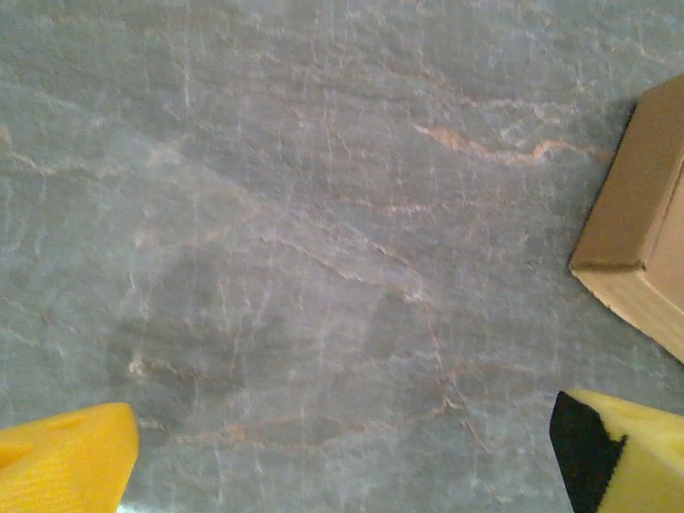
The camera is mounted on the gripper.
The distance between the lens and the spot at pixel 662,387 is 317 millimeters.
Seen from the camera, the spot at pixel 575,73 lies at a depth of 306 millimeters.
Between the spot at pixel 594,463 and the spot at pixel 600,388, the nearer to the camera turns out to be the spot at pixel 594,463.
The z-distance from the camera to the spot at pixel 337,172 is 237 millimeters.
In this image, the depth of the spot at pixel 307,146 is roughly 232 millimeters.
